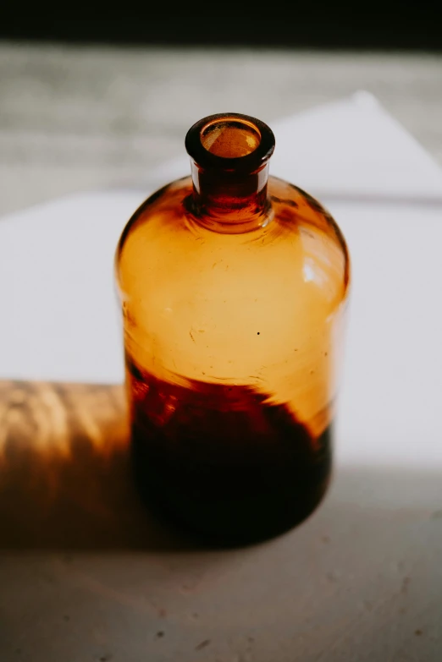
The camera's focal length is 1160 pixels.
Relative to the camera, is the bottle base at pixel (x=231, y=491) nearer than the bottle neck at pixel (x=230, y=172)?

No.

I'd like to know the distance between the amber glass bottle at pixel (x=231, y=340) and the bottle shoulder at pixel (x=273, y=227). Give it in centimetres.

It's about 3.8 centimetres.

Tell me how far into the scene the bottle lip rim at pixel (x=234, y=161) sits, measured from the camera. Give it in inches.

Approximately 12.9 inches.

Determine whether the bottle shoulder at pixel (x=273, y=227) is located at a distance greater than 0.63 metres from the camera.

No.

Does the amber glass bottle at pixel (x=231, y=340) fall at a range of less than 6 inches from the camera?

No.

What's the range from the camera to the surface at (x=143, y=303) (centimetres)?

About 36.8 centimetres.

